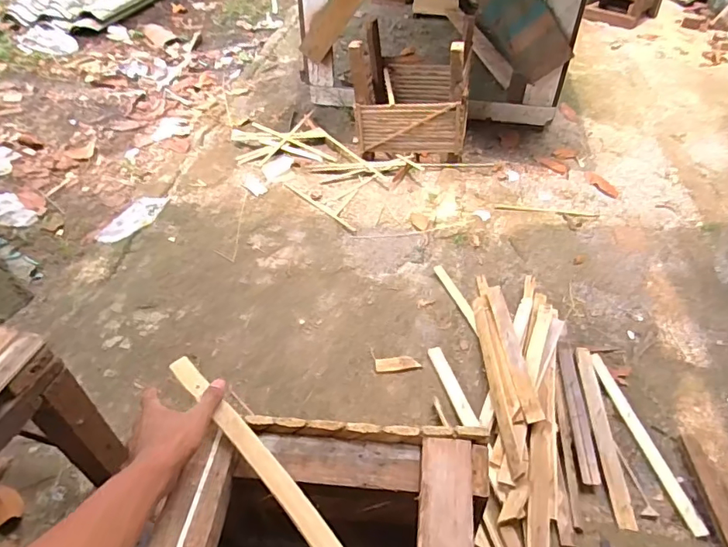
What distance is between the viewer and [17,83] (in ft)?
6.70

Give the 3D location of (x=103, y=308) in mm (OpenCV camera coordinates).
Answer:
(-656, 88, 1251)

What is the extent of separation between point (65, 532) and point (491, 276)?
1.12m

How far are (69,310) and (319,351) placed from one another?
647 mm

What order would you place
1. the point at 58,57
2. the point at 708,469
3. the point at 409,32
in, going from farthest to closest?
the point at 409,32 > the point at 58,57 > the point at 708,469

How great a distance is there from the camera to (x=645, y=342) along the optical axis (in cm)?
114.4

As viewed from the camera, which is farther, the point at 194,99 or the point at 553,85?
the point at 194,99

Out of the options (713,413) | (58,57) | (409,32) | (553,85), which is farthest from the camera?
(409,32)

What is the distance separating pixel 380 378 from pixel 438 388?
0.13 meters

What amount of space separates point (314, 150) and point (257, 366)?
943 millimetres

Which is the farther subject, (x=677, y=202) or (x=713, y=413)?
(x=677, y=202)

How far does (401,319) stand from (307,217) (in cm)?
49.6

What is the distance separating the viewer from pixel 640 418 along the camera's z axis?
1.01 metres

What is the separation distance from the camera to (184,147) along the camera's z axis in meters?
1.80

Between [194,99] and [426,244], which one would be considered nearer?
[426,244]

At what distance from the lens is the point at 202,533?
516 millimetres

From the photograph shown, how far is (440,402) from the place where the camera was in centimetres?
102.1

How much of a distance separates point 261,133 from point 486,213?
2.938 ft

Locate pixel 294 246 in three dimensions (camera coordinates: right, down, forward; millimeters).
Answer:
(-200, -78, 1418)

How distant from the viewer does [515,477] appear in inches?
33.77

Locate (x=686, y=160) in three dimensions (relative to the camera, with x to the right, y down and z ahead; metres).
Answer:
(1.138, -0.399, 1.718)

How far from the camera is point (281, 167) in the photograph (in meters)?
1.72

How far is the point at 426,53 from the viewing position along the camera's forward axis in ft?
8.30
